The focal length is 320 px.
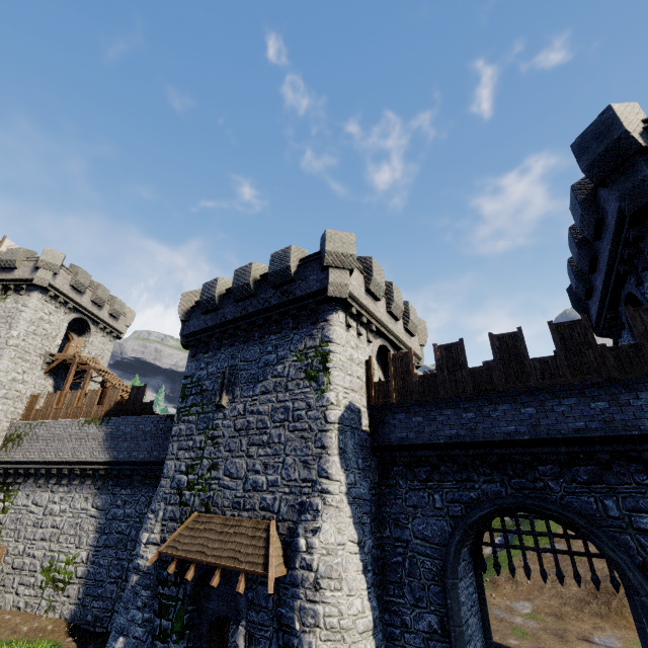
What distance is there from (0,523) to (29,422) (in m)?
6.08

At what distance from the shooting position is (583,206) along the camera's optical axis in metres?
11.4

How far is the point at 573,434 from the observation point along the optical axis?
9.91 meters

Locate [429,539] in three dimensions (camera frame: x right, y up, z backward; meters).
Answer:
(3.71, -7.55, -11.38)

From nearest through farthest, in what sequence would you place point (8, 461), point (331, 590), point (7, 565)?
point (331, 590) < point (7, 565) < point (8, 461)

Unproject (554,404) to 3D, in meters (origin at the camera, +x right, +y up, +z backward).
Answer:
(7.46, -2.61, -10.49)

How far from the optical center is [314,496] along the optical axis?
10.8 m

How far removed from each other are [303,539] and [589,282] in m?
16.1

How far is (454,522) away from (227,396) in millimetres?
10376

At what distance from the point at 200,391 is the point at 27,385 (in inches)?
714

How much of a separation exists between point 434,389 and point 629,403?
5.57 metres

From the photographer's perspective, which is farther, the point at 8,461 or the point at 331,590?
the point at 8,461

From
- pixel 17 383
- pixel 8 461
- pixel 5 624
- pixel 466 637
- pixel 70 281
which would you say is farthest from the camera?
pixel 70 281

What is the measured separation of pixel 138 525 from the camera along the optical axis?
1733 cm

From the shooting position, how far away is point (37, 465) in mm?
20875

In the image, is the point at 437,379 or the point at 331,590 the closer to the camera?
the point at 331,590

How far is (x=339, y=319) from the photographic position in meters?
13.6

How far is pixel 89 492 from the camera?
1919 cm

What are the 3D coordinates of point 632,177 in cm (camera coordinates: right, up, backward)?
(842, 399, -884)

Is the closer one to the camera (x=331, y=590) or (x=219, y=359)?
(x=331, y=590)

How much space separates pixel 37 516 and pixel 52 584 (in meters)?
4.17

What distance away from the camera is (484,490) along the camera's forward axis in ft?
36.2

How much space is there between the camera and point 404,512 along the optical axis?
39.8ft
